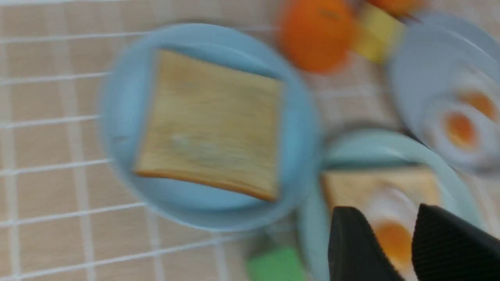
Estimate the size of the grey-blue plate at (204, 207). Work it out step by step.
True span ≈ 19.8 cm
Edge pixels: (105, 83), (317, 172)
Apparent span = √((317 − 105)² + (172 − 83)²) = 230 px
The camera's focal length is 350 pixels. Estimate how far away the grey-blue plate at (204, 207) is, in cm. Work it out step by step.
Distance = focal length × true span ÷ apparent span = 350 × 19.8 ÷ 230 = 30.1 cm
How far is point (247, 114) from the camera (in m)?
0.309
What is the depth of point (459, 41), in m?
0.430
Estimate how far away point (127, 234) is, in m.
0.276
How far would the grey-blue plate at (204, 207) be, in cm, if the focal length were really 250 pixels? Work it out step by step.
Distance = focal length × true span ÷ apparent span = 250 × 19.8 ÷ 230 = 21.5 cm
